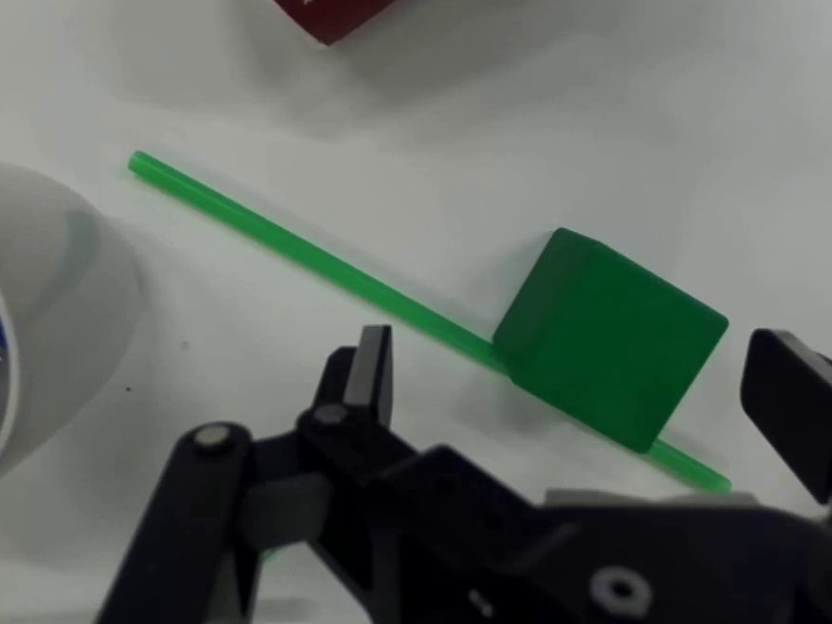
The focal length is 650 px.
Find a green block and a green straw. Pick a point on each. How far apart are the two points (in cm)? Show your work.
Green block: pixel (608, 337), depth: about 19.2 cm
Green straw: pixel (159, 174), depth: about 22.3 cm
Gap across the image: about 15.6 cm
Depth gap = 22.3 - 19.2 = 3.1 cm
Total distance = sqrt(gap across the image^2 + depth gap^2) = sqrt(15.6^2 + 3.1^2) = 15.9 cm
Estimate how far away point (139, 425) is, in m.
0.242
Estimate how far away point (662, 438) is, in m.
0.253
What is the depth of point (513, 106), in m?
0.228
